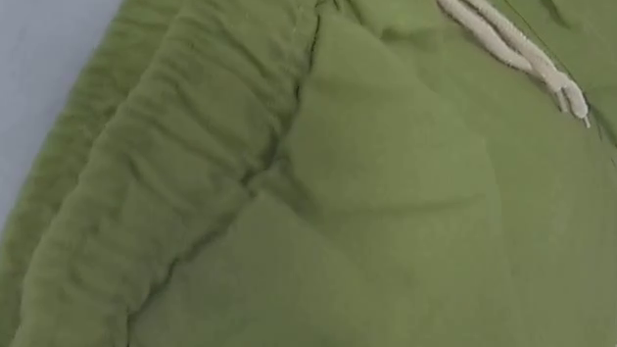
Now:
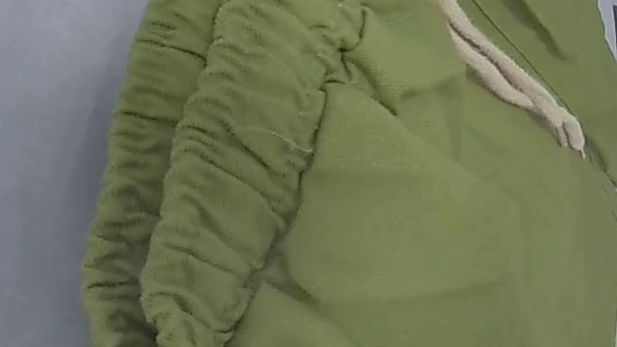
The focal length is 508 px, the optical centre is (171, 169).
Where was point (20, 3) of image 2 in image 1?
out of view
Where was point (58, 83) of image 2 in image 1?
[78, 25]
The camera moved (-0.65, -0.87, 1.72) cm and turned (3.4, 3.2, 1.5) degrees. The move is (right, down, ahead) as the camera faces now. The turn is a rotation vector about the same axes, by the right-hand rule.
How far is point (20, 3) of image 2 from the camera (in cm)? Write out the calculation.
Same point in image 1: out of view, so can't triangulate
Depth by eye ≈ 9.0 cm
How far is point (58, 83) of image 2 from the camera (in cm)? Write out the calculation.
Same point in image 1: (78, 25)
Lens distortion: small
With the camera's turn undone = (78, 25) rotated by (-3.4, -3.2, -1.5) degrees = (47, 58)
Disparity in y = 58 - 83 = -25 px
Pixels from centre = 58 - 169 = -111 px
Depth = (focal length · move down - pixels from centre · move ahead) / disparity = (508 · (-0.87) - (-111) · 1.72) / (-25) = (-441.96 - (-190.92)) / (-25) = -251.04 / (-25) = 10.0 cm
